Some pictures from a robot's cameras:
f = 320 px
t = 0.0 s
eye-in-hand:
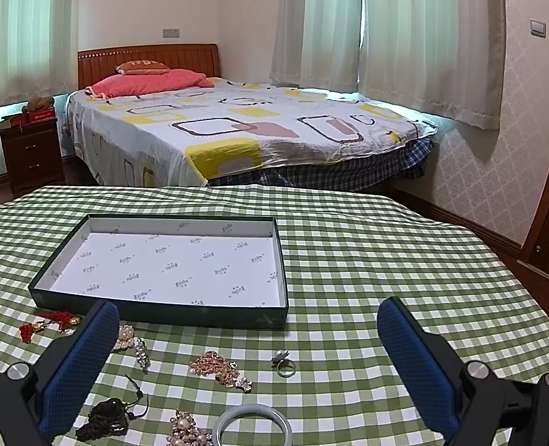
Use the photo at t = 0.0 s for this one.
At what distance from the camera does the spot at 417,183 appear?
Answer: ~5.9 ft
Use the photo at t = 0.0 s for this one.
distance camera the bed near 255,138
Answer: ~2.9 ft
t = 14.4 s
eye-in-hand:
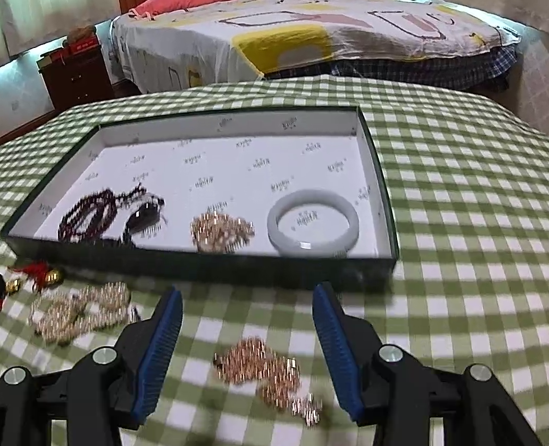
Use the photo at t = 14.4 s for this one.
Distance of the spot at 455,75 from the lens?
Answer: ~3.0 ft
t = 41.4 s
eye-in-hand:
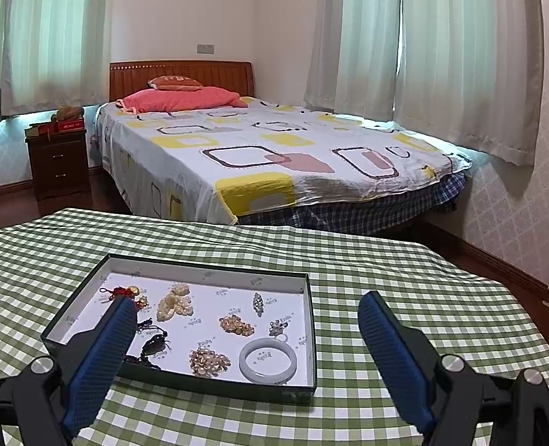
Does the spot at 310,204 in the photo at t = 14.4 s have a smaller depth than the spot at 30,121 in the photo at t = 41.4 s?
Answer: Yep
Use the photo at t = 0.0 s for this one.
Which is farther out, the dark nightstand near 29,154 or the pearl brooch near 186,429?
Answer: The dark nightstand
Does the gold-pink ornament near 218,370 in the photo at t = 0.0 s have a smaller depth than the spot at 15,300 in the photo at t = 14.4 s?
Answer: Nope
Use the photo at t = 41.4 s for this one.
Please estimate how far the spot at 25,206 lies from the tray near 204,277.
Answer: ~7.0 ft
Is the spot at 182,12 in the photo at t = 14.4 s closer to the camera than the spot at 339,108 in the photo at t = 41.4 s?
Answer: Yep
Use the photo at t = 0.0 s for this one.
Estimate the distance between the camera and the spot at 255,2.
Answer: ~7.5 ft
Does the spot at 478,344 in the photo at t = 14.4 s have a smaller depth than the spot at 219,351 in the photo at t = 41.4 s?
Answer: Yep
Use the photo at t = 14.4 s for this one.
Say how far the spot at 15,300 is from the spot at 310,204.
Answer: ~0.9 ft
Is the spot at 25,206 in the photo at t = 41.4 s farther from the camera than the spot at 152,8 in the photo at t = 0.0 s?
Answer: Nope
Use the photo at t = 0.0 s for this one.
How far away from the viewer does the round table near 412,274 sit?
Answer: ~1.5 ft
